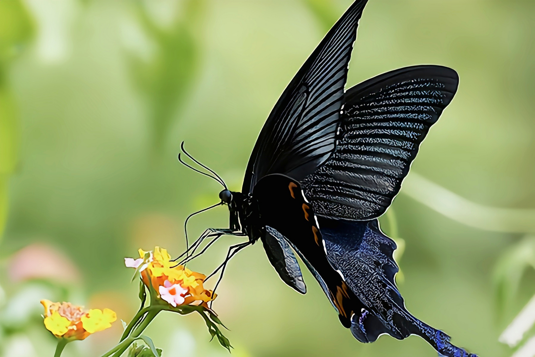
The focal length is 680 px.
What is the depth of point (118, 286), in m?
0.209
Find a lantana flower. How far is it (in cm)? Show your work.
Position in the image: (170, 279)
Opposite edges: (124, 258), (208, 301)
Size in the image = √((208 − 124)² + (301 − 258)²) = 94 px
Physical size ≈ 2.3 cm
Distance = focal length × physical size ÷ size in the image = 680 × 2.3 ÷ 94 = 16.6 cm
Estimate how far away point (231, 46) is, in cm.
21.7
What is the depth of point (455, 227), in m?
0.222
